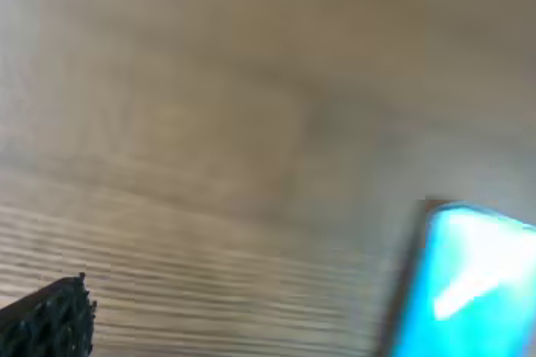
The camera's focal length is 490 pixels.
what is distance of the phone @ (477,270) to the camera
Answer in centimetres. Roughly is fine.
about 21 cm
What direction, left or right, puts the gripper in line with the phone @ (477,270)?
right
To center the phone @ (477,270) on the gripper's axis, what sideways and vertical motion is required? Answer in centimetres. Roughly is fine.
right: 6 cm and down: 7 cm
